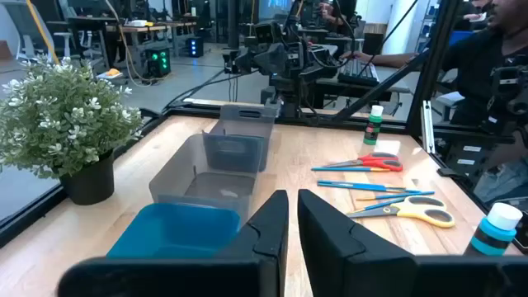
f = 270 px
The white cap at [505, 215] — how much sideways and how much up or down to line up? Round it. I'd say 27 cm right and 12 cm down.
So how far away from us is the white cap at [505, 215] in this picture? Round it. 31 cm from the camera.
